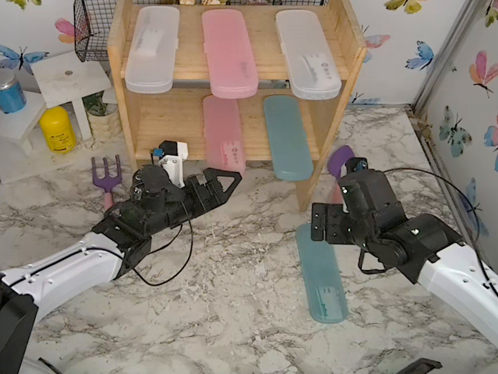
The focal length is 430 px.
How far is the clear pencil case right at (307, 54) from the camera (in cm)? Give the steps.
Edges: (284, 60), (330, 48)
Actual span: about 7.8 cm
Apparent span = sqrt((330 - 284)^2 + (60 - 48)^2) = 48 px
Depth = focal length * actual span / apparent span = 430 * 7.8 / 48 = 69.9 cm
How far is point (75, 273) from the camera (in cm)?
53.6
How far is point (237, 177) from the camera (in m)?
0.768
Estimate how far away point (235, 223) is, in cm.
100.3
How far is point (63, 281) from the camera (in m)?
0.517
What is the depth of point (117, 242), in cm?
62.7
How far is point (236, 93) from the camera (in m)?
0.658
